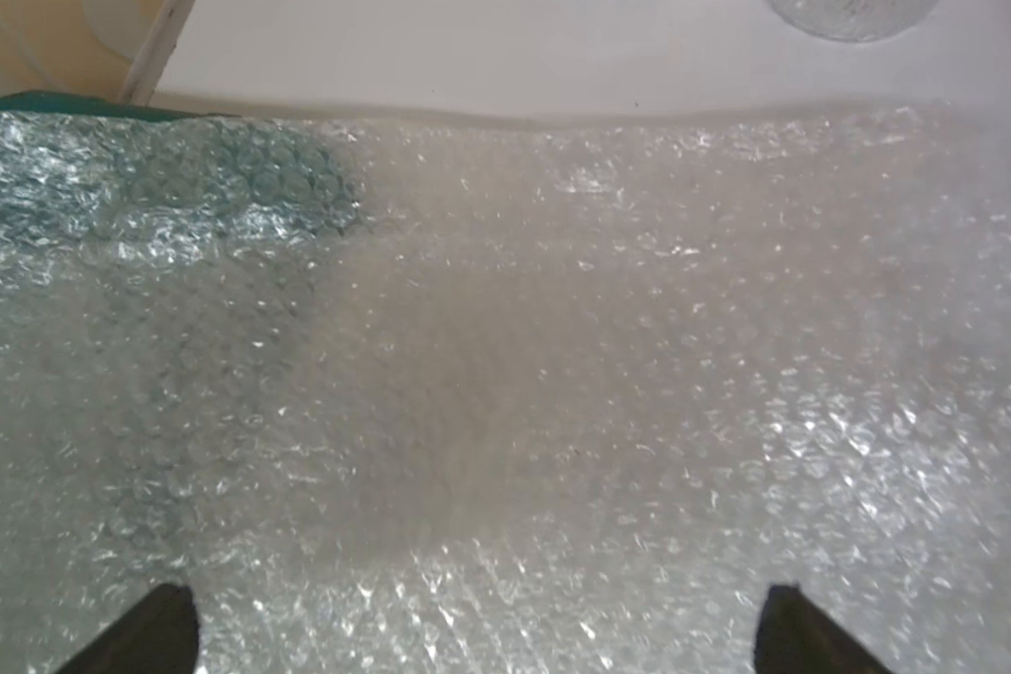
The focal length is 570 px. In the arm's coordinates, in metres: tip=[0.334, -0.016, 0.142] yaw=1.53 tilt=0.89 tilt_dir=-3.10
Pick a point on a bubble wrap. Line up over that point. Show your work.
Bubble wrap: at (475, 394)
Spot straight below the gripper: (509, 585)
Error right in the picture ≈ -0.012 m
Error up in the picture ≈ 0.065 m
Picture right, in the arm's axes = (cos(yaw), sin(yaw)) = (cos(1.53), sin(1.53)) = (0.041, 0.999)
Picture up, in the arm's axes = (-sin(yaw), cos(yaw)) = (-0.999, 0.041)
Move = error right × picture right + error up × picture up = -0.012 × (0.041, 0.999) + 0.065 × (-0.999, 0.041) = (-0.065, -0.009) m
Goal = tip + move = (0.334, -0.016) + (-0.065, -0.009) = (0.269, -0.025) m
Length of the move = √((-0.065)² + (-0.009)²) = 0.066 m
Lined up already (within 0.02 m)? 0.066 ≥ 0.02, so no
